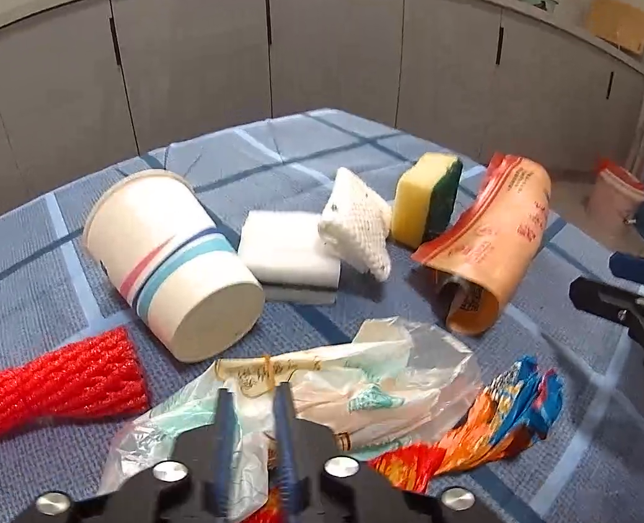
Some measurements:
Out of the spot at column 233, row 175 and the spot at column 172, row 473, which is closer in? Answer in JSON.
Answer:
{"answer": "spot at column 172, row 473"}
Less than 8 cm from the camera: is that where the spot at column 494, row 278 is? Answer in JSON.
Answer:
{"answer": false}
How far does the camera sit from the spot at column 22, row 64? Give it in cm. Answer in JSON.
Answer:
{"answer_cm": 75}
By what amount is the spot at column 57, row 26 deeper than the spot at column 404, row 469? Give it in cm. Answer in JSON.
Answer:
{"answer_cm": 61}
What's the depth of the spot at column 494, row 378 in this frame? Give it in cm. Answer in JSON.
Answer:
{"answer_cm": 18}
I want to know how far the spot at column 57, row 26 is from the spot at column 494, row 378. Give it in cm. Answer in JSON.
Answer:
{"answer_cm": 121}
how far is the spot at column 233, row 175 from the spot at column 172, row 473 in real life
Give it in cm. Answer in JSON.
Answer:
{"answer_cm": 29}
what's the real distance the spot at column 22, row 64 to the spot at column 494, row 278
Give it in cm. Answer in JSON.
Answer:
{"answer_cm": 124}
